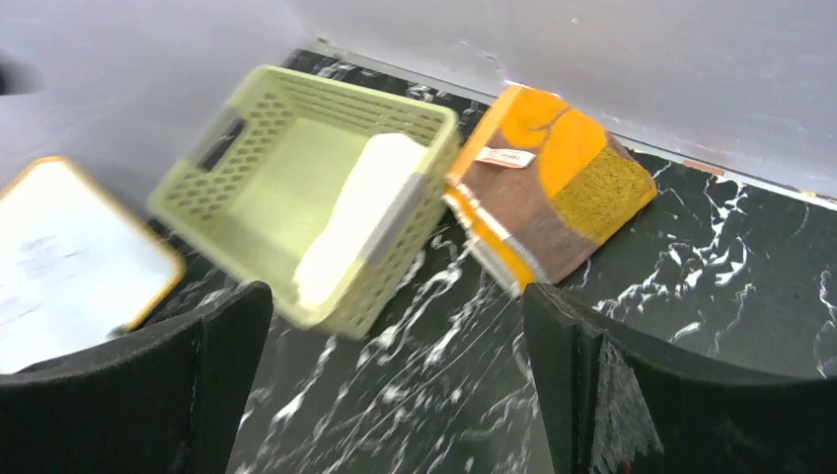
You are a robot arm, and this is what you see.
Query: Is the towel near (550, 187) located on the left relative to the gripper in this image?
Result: nope
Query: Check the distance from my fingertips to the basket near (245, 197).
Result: 438mm
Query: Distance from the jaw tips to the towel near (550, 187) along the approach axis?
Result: 162mm
